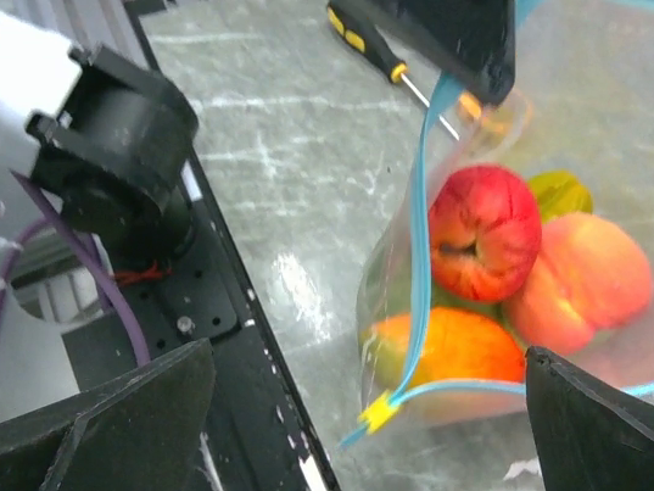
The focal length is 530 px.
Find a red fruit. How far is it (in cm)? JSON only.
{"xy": [485, 233], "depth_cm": 25.8}
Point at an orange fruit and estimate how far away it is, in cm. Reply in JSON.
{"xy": [451, 347], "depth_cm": 26.6}
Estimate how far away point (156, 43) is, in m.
0.483
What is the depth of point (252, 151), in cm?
44.5
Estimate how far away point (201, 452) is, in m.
0.344
